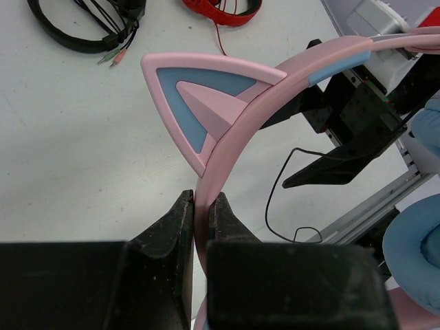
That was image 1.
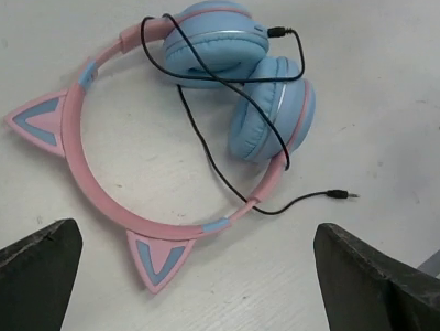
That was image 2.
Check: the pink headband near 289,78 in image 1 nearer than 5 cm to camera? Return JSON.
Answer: {"answer": false}
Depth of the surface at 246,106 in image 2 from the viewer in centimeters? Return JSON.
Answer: {"answer_cm": 35.2}
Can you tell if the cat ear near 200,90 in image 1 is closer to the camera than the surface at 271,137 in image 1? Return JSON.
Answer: {"answer": true}
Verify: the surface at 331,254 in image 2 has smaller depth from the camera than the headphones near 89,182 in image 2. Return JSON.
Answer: {"answer": true}
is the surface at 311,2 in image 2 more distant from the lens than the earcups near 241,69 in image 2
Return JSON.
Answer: {"answer": true}
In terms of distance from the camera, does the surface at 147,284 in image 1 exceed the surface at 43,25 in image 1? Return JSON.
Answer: {"answer": false}
